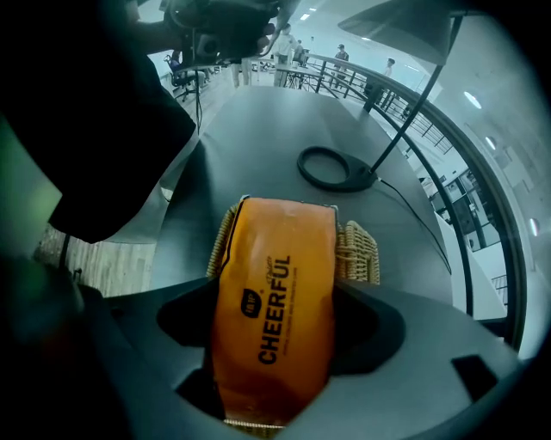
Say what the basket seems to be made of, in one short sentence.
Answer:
It seems to be made of woven wicker.
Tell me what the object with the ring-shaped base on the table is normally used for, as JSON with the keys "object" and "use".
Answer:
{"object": "desk lamp", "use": "lighting up a work area"}
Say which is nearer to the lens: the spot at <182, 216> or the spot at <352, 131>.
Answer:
Of the two, the spot at <182, 216> and the spot at <352, 131>, the one nearest the camera is the spot at <182, 216>.
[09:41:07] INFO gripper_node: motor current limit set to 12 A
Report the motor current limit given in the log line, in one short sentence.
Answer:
The motor current limit is 12 A.
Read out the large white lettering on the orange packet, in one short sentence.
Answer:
The large lettering on the orange packet is dark rather than white, and it reads "CHEERFUL".
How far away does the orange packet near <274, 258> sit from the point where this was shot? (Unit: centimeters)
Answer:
In camera coordinates, the orange packet near <274, 258> has a depth of 9.1 cm.
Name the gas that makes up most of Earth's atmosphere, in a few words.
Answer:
Nitrogen gas
